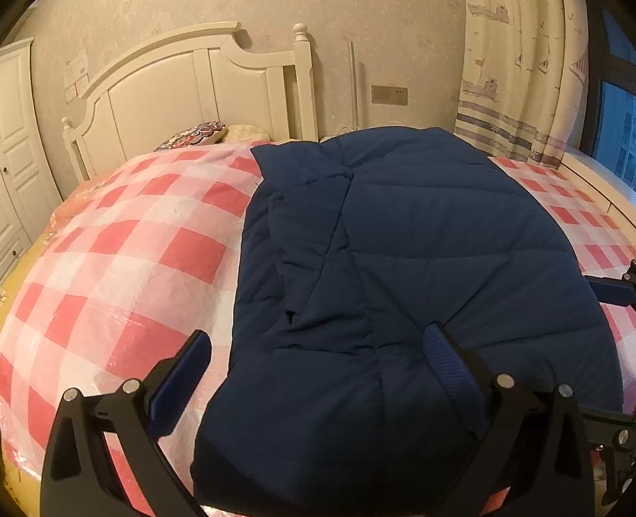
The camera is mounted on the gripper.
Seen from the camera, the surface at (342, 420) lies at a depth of 89 millimetres.
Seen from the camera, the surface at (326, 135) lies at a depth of 1083 millimetres.
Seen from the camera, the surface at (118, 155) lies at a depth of 969 millimetres.
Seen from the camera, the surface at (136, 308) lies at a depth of 149 millimetres.
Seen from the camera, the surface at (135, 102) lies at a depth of 813 millimetres.
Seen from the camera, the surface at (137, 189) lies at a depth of 281 millimetres.
